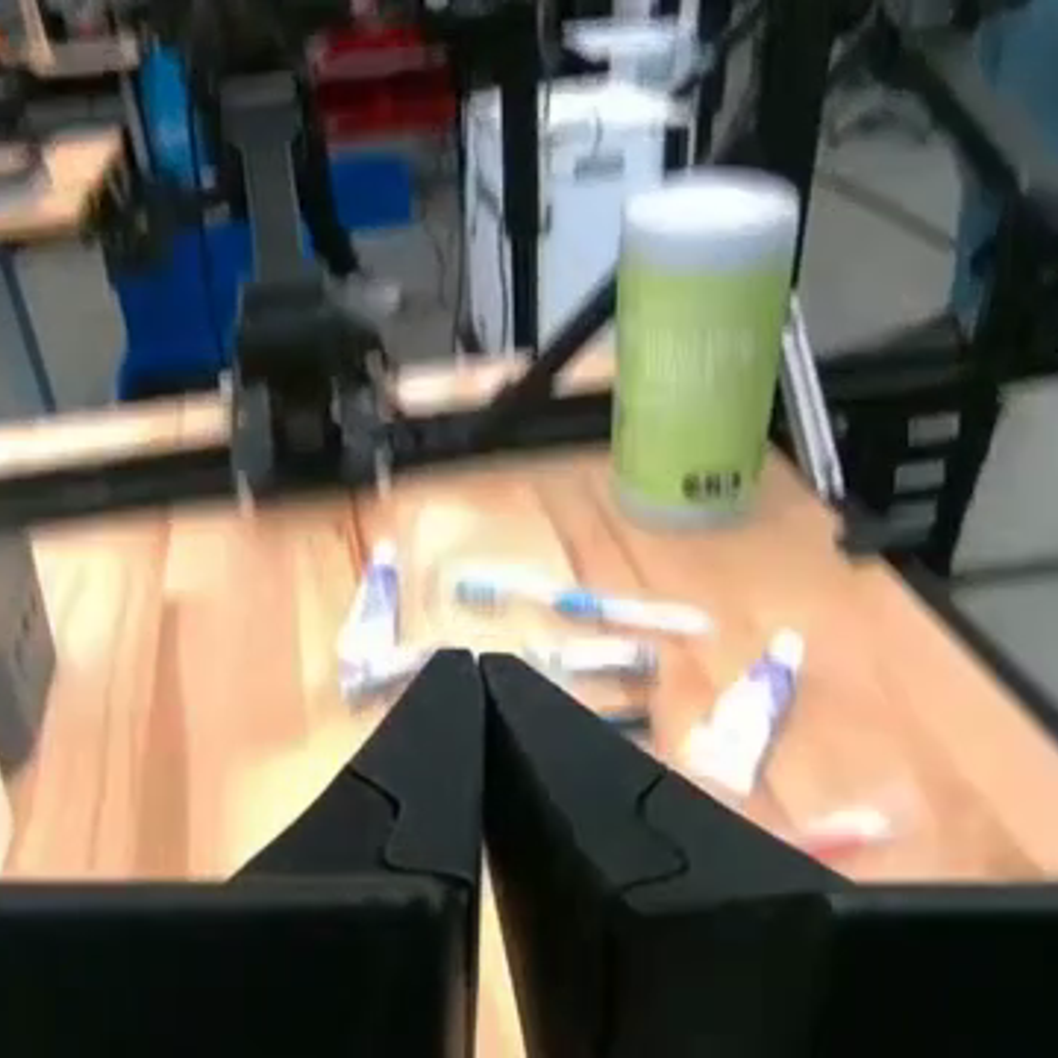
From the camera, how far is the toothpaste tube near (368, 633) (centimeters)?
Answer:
Estimated at 59.1 cm.
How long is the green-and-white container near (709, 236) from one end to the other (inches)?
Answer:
9.2 in, roughly.
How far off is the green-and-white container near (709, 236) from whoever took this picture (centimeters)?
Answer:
Estimated at 55.3 cm.
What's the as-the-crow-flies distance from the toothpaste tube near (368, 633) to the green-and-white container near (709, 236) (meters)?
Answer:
Approximately 0.311 m.
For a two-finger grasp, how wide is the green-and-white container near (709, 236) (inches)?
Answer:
It's about 3.9 in across.
